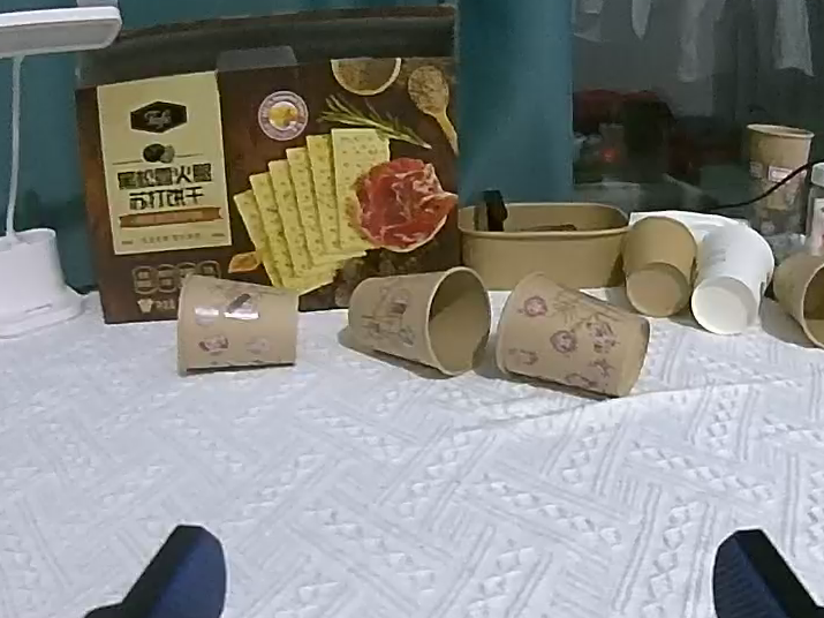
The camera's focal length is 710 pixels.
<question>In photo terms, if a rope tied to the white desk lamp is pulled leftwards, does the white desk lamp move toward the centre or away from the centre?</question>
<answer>Away from the centre</answer>
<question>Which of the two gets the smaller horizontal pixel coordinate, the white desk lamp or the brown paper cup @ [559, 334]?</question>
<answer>The white desk lamp</answer>
